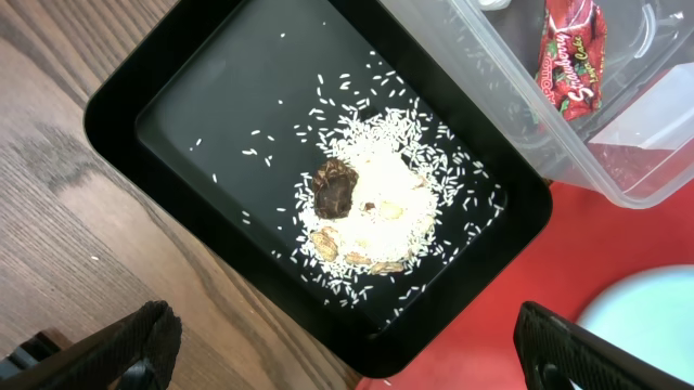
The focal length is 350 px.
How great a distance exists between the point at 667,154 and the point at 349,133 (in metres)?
0.190

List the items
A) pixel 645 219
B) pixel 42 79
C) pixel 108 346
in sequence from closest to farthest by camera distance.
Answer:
pixel 108 346 → pixel 42 79 → pixel 645 219

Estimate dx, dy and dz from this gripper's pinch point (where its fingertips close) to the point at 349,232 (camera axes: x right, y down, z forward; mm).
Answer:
(2, -6, 170)

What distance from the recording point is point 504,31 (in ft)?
0.851

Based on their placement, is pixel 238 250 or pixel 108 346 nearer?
pixel 108 346

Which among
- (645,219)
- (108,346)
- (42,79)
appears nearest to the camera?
(108,346)

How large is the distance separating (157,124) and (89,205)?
8.0 cm

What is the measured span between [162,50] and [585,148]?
0.247m

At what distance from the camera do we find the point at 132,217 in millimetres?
261

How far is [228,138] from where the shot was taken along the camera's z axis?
10.04 inches

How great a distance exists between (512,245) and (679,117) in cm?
12.4

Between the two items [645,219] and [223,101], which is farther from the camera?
[645,219]

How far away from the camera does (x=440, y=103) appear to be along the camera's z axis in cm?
25.3

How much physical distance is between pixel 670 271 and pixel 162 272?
420 millimetres

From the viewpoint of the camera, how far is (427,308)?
27.3 centimetres

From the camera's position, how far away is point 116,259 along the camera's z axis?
0.867 feet

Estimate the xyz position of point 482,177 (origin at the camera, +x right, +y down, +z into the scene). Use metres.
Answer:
(0.105, -0.015, 0.276)

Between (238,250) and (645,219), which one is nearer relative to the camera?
(238,250)

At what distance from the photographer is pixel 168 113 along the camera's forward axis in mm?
250

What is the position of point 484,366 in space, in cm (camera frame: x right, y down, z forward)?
(11.6, 14.6, 29.8)

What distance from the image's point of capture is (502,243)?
26.4 cm

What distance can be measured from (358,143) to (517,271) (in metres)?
0.169

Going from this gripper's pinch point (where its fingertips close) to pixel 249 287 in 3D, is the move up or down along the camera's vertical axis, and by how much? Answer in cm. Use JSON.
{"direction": "down", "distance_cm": 3.8}

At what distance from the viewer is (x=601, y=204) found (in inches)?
11.24

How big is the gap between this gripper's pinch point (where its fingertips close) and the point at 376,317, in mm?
202

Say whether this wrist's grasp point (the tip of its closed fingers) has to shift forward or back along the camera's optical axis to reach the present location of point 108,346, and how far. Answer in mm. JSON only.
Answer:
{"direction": "back", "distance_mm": 26}

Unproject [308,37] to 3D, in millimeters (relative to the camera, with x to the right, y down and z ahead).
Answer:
(-28, -113, 250)
